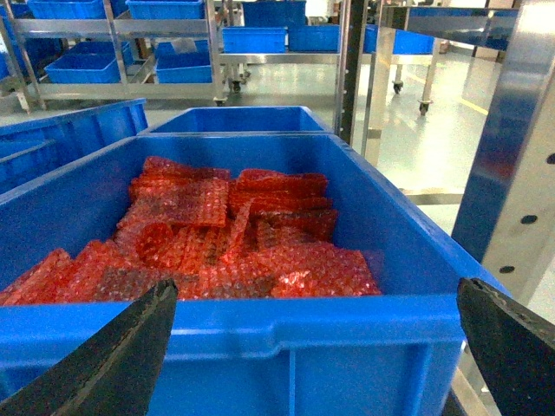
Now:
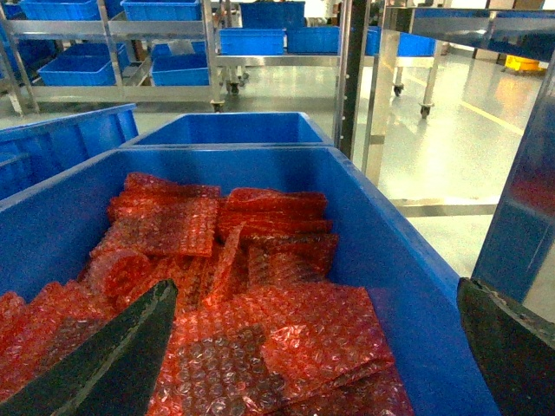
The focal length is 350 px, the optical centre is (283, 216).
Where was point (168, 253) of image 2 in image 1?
[187, 223]
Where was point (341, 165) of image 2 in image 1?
[341, 149]
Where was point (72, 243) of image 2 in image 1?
[102, 215]
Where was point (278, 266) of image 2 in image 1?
[284, 236]
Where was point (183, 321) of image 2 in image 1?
[205, 273]
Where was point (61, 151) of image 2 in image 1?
[81, 139]
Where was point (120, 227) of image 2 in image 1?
[142, 203]
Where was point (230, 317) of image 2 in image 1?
[245, 268]
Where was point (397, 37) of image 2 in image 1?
[393, 34]
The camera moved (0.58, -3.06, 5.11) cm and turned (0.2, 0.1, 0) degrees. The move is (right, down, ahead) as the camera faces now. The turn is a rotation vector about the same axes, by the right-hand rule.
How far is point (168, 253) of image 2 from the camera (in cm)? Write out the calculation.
Same point in image 1: (187, 223)
Lens distortion: small
Without the rotation = (187, 223) rotated by (-0.2, -0.1, 0) degrees = (186, 224)
Parallax in y = 224 - 253 = -29 px
Pixels from centre = 224 - 216 = 8 px
Depth = (focal length * move down - pixels from centre * move ahead) / parallax = (350 * (-3.06) - 8 * 5.11) / (-29) = (-1071 - 40.88) / (-29) = -1111.88 / (-29) = 38.3 cm
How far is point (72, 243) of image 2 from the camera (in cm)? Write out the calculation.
Same point in image 1: (102, 215)
Lens distortion: small
Without the rotation = (102, 215) rotated by (-0.2, -0.1, 0) degrees = (101, 216)
Parallax in x = 101 - 72 = 29 px
Pixels from centre = 101 - 283 = -182 px
Depth = (focal length * move right - pixels from centre * move ahead) / parallax = (350 * 0.58 - (-182) * 5.11) / 29 = (203 - (-930.02)) / 29 = 1133.02 / 29 = 39.1 cm
